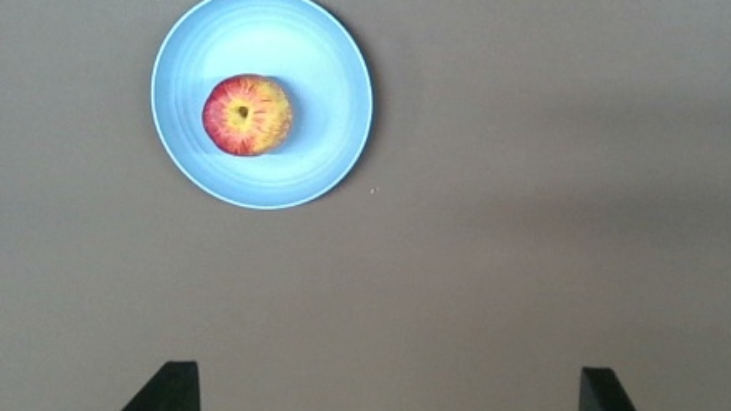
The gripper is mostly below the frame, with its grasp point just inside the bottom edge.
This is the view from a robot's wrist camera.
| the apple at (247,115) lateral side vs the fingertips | left |
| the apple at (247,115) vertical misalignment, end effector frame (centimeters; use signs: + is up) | 7 |
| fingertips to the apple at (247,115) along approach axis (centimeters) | 38 |
